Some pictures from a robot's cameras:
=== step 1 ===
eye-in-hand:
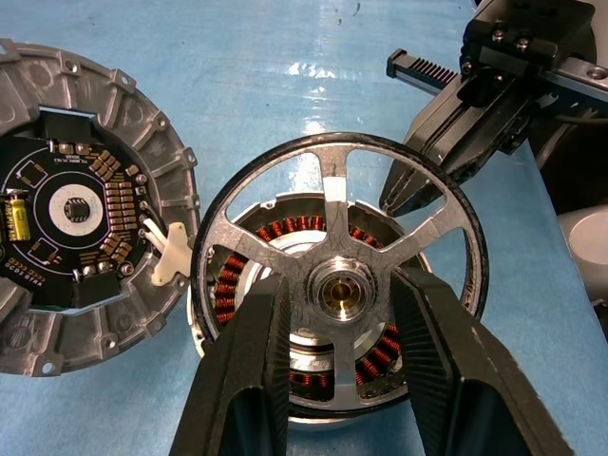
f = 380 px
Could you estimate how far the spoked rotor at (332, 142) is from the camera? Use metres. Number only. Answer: 0.096
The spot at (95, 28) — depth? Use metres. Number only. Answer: 0.298
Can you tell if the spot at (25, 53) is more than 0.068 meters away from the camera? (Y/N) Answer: Y
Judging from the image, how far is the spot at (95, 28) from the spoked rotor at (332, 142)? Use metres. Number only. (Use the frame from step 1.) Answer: 0.305
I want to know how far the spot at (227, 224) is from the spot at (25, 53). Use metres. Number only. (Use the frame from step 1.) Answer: 0.080
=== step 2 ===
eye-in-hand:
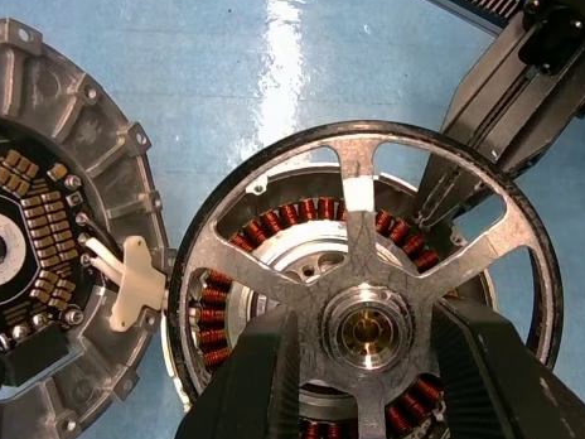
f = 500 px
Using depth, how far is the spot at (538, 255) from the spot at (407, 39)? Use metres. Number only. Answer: 0.157
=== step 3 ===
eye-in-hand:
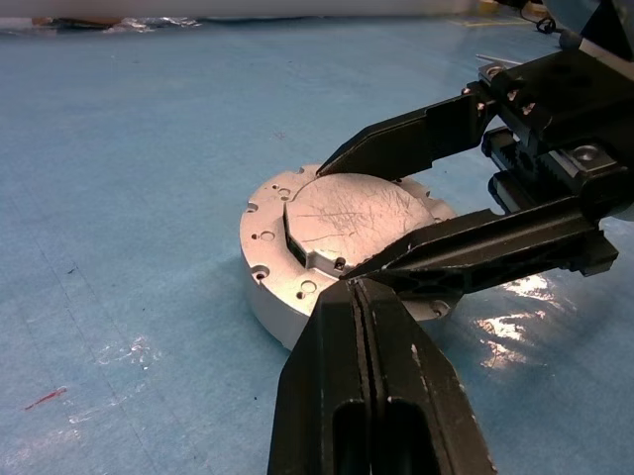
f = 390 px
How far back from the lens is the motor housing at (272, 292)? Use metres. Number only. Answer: 0.129
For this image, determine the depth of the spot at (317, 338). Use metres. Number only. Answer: 0.073
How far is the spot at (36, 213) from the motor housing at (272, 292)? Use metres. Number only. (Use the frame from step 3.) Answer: 0.151
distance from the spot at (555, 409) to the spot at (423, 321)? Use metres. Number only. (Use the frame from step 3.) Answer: 0.072
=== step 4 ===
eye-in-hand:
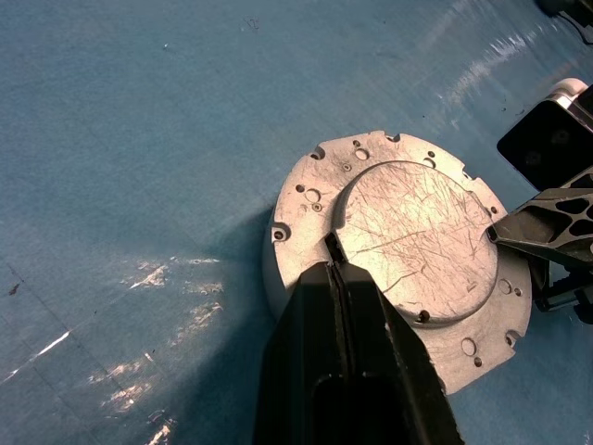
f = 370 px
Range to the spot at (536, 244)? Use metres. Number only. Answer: 0.129
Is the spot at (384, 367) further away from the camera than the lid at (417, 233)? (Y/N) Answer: N
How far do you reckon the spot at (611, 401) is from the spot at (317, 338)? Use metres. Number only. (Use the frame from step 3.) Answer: 0.153
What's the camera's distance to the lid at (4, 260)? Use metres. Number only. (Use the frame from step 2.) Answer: 0.120
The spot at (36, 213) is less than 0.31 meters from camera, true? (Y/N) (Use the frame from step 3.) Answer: Y
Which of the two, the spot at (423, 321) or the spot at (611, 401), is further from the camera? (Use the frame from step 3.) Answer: spot at (611, 401)
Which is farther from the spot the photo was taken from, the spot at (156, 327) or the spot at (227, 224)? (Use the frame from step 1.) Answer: spot at (156, 327)
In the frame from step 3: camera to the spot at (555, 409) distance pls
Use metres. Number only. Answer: 0.149
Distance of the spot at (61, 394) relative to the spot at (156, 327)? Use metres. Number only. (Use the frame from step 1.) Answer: 0.063
